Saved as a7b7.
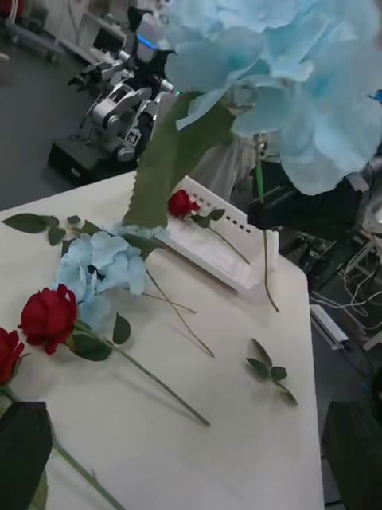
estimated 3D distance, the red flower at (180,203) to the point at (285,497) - 0.703 meters
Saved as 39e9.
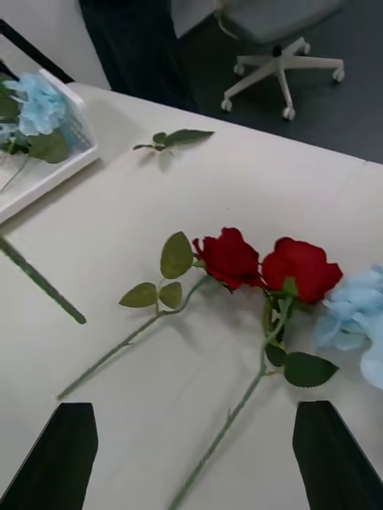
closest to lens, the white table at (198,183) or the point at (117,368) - The point at (117,368)
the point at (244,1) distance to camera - 1.586 meters
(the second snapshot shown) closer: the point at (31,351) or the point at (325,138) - The point at (31,351)
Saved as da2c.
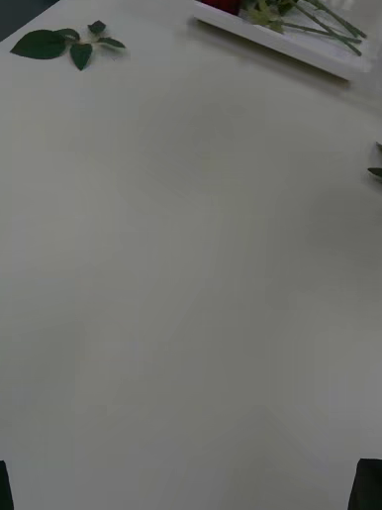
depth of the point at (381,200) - 0.543 meters
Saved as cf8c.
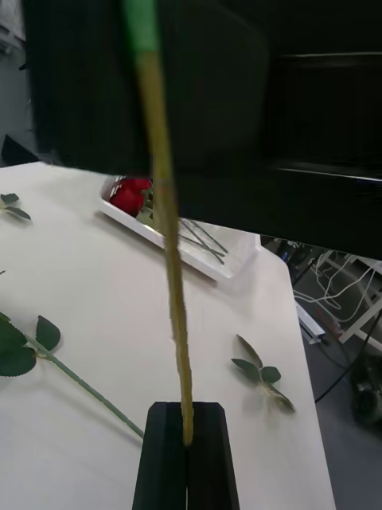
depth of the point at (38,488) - 0.253 meters
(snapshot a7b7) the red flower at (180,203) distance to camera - 0.909 meters
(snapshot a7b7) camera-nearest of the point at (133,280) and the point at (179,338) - The point at (133,280)
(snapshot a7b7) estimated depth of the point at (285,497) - 0.435 meters
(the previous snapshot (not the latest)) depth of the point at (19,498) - 0.273 meters
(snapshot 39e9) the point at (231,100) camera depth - 1.920 meters
